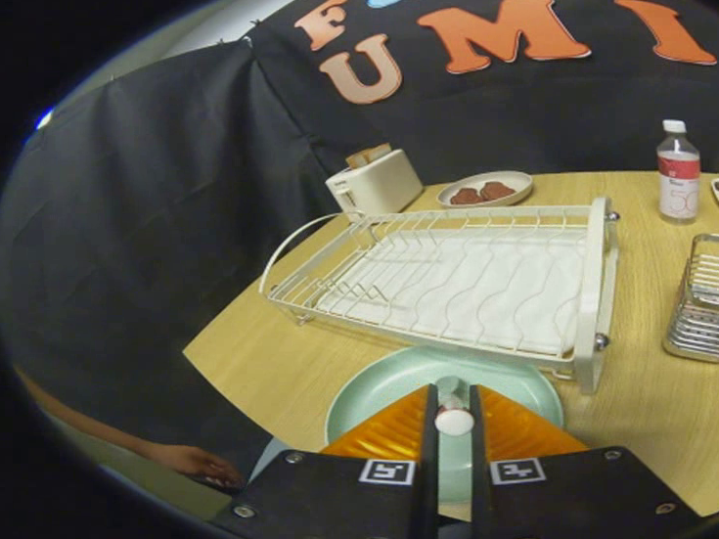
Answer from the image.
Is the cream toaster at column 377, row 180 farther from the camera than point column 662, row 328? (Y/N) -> Y
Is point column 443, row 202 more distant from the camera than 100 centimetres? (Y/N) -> N
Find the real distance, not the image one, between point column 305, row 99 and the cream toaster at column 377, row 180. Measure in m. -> 0.559 metres
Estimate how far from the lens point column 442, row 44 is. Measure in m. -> 0.527 metres
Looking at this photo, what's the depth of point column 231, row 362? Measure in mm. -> 548 millimetres
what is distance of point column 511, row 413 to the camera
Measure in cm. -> 10.2 centimetres
